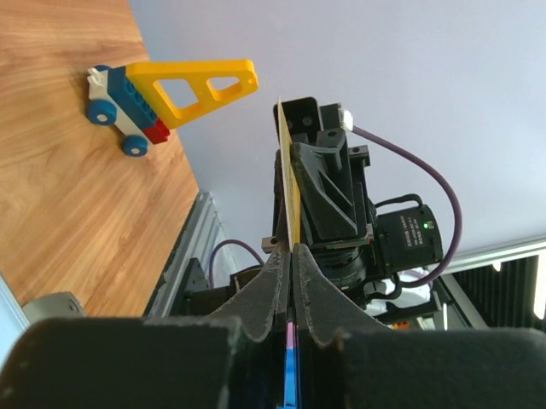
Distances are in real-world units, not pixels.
- How much is the distance from point <524, 48> to point <400, 77>? Reply in plain English.
- The direct distance between point <524, 48> and point <400, 77> works out to 22.1 cm.
- What's the distance from my viewpoint to point <434, 101>? Reply in plain English.
- As far as I can tell, point <434, 101> is 66.6 cm from the camera.
- How far back is point <528, 69> relative to point <71, 151>, as seen by the camera? Reply in plain English.
- The depth offset of point <528, 69> relative to point <71, 151> is 29.2 cm.
- Estimate depth: point <384, 103>. Reply in plain English.
- Point <384, 103> has a depth from the camera of 67.0 cm.
- I want to know how far point <524, 48> is from the camera. Reply in plain English.
- Measured from the camera, point <524, 48> is 62.0 cm away.
- Point <400, 77> is how far from the camera? Reply in plain English.
- The camera is separated from point <400, 77> by 64.7 cm.
